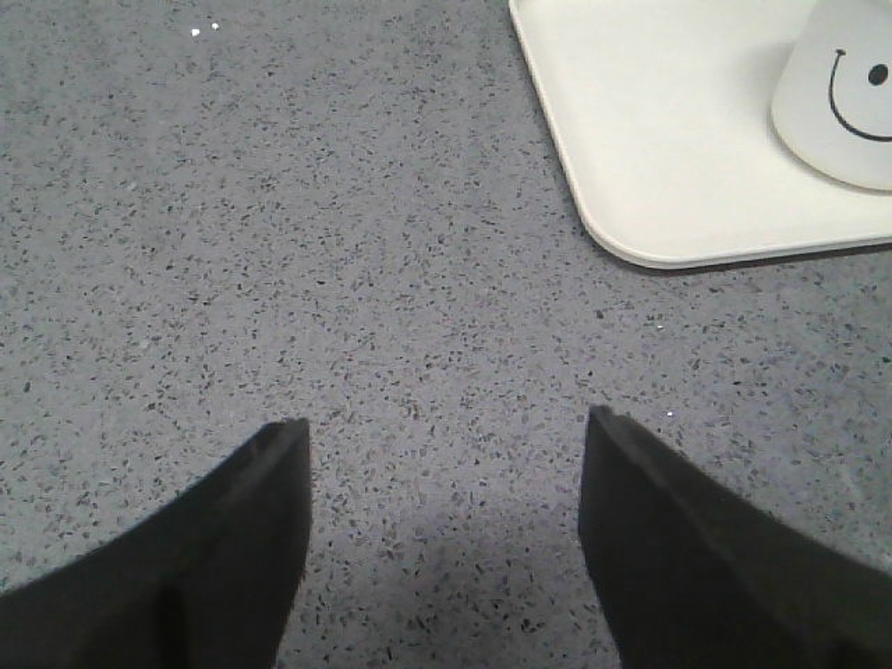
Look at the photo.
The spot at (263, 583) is 13.2cm above the countertop.
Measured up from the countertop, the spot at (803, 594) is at 15.9cm.
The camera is 23.0cm above the countertop.
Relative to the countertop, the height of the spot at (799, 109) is 2.1cm.
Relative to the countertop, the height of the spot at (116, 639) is 16.2cm.
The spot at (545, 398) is 0.0cm above the countertop.
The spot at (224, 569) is 14.6cm above the countertop.
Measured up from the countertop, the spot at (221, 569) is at 14.6cm.
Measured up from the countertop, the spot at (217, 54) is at 0.0cm.
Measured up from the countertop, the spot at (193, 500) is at 14.4cm.
